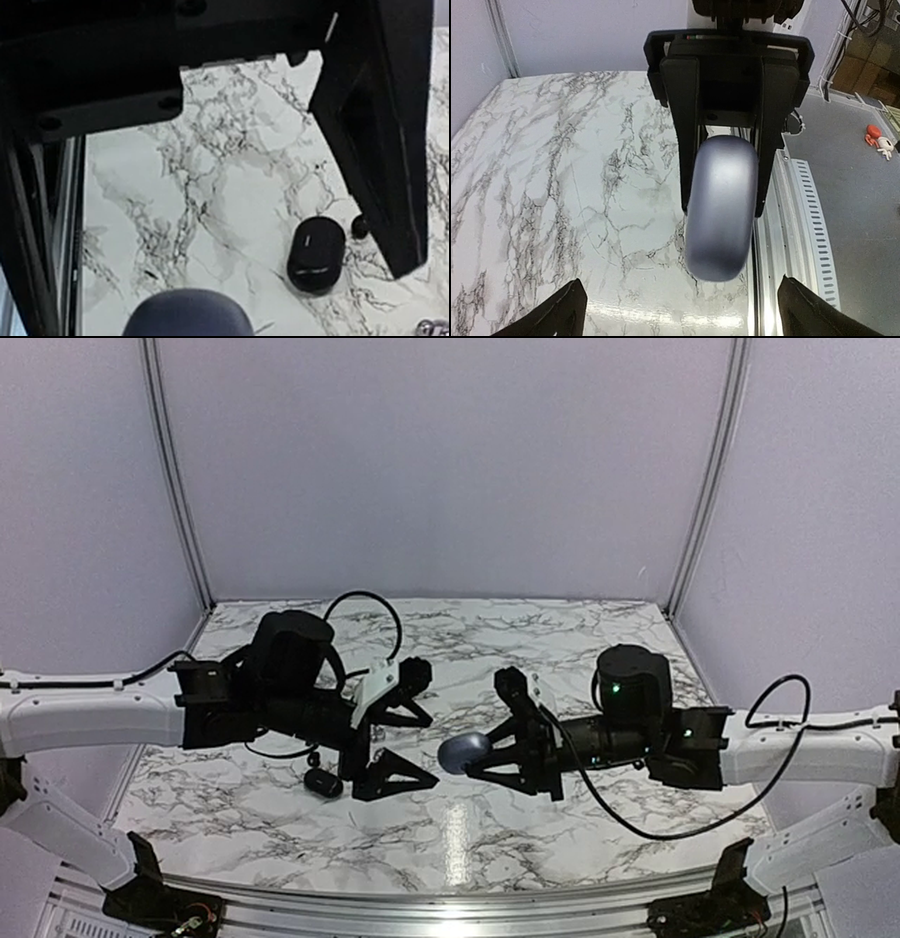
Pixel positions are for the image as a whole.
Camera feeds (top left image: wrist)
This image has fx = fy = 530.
The depth of the black case at pixel 318,254 is 14 inches.
